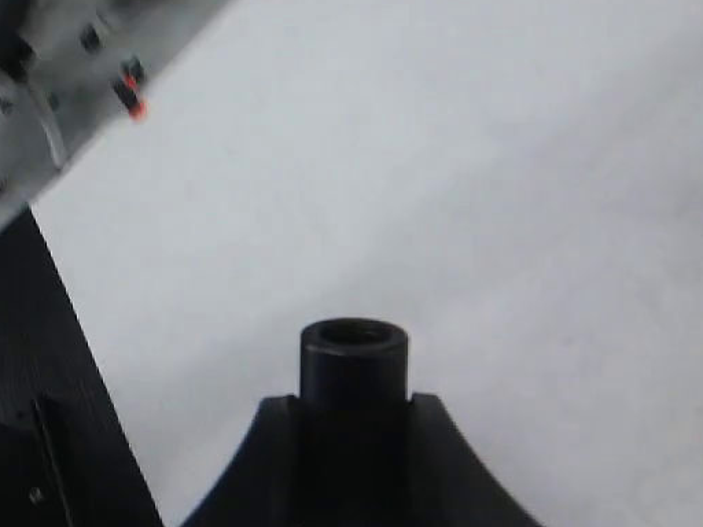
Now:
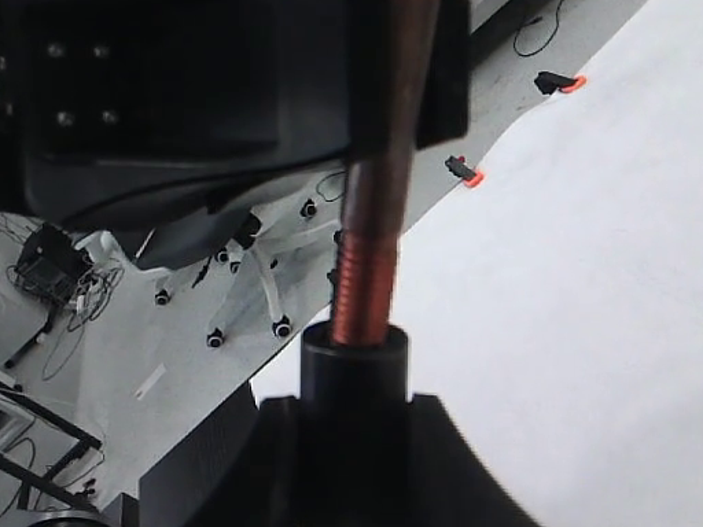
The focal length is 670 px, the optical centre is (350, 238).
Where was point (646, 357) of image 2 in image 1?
[425, 155]
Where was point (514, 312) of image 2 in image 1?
[308, 122]
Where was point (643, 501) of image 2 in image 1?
[416, 277]
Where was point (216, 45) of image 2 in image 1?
moved
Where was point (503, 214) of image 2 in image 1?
[299, 27]
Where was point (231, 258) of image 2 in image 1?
[1, 97]
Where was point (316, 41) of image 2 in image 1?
moved
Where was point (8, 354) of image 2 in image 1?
out of view
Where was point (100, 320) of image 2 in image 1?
out of view
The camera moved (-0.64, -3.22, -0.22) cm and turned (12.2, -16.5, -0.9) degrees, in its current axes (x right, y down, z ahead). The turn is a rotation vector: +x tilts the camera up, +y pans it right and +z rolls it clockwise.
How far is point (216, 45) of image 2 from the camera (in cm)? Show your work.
Match in image 1: it moved, so can't triangulate
Depth ≈ 9.6 cm
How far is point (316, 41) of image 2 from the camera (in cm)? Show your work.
Match in image 1: it moved, so can't triangulate
Depth ≈ 9.1 cm
